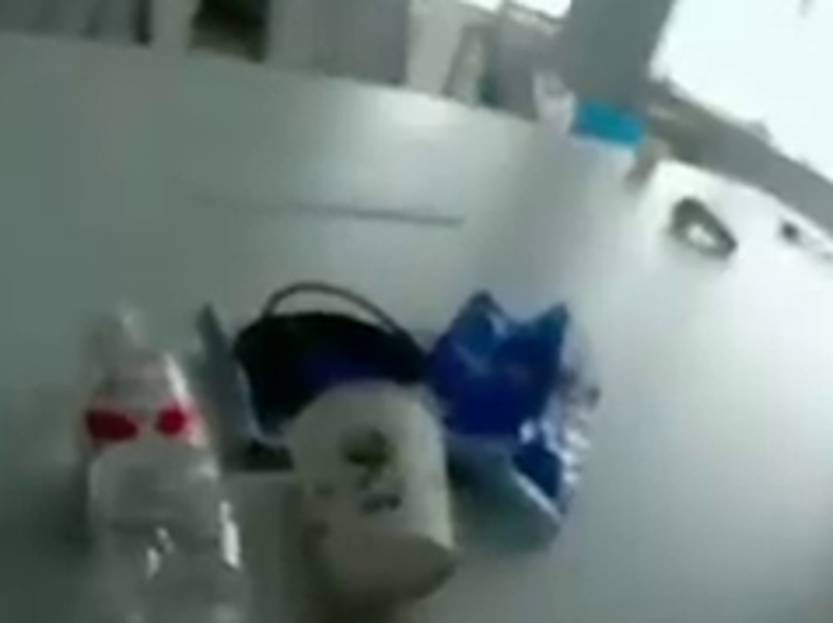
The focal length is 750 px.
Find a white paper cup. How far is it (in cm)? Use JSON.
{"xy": [365, 442], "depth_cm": 31.2}
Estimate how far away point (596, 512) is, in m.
0.42
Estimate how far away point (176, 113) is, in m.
0.82
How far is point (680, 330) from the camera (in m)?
0.72
